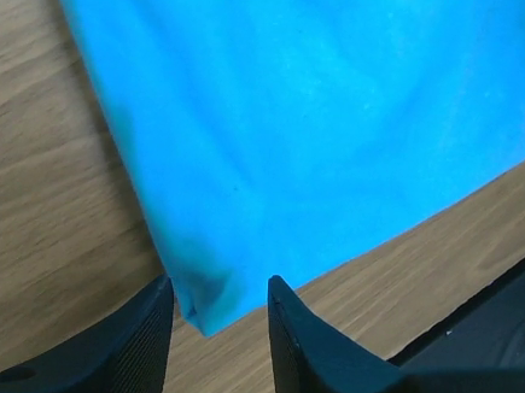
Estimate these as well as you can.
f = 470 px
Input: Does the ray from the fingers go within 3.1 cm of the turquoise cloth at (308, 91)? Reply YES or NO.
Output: NO
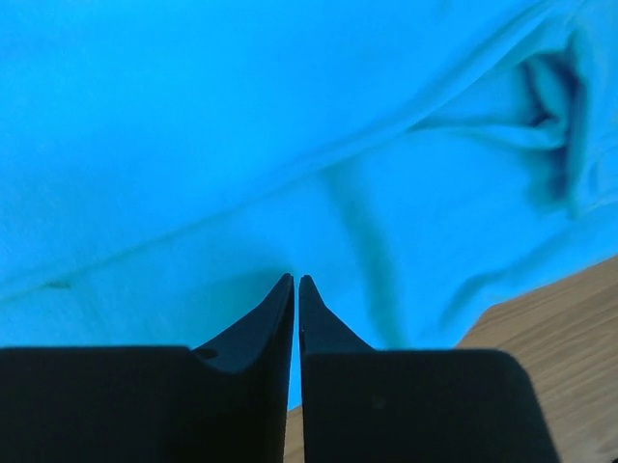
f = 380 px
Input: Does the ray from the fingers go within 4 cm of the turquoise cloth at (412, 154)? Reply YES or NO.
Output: NO
